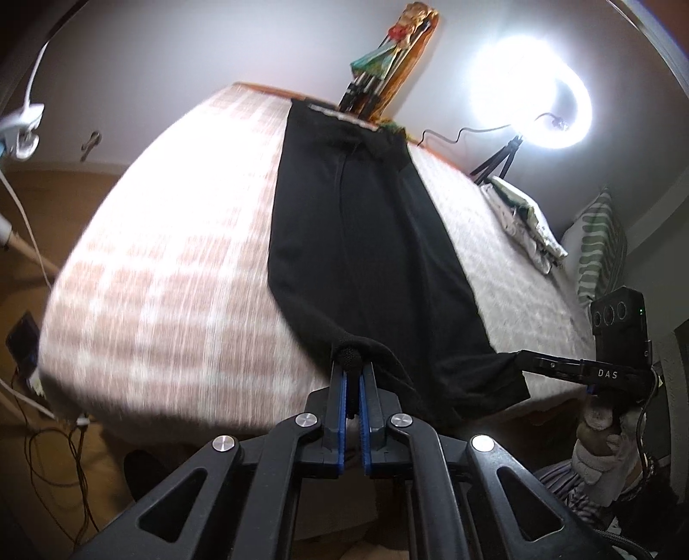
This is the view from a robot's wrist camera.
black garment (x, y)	(x=362, y=241)
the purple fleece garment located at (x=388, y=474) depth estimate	not in the image
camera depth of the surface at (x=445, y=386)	8.0 in
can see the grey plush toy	no
